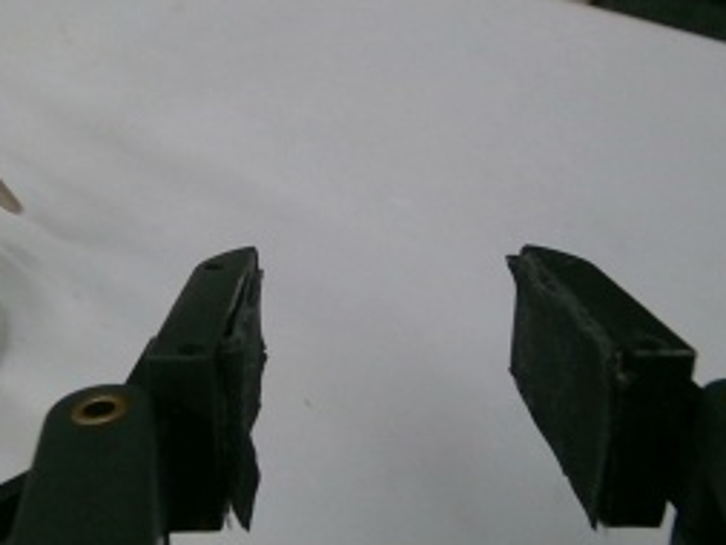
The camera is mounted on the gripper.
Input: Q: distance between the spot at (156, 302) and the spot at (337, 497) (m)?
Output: approx. 0.111 m
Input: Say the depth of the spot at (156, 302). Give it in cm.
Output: approx. 25.9 cm
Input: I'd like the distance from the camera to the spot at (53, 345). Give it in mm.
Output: approx. 248 mm
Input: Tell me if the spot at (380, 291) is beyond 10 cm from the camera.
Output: yes
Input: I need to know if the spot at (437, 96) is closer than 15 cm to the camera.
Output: no
